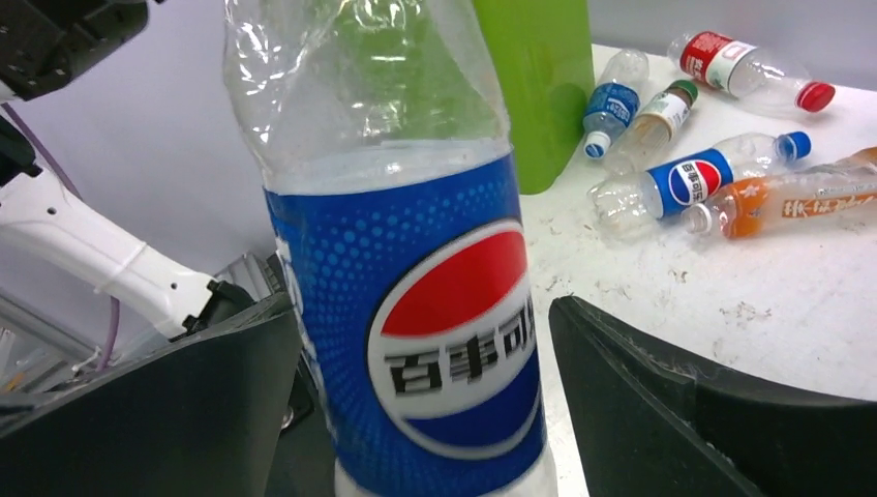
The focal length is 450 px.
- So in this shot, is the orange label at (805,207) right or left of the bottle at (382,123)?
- right
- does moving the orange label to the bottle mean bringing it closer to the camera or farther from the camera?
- closer
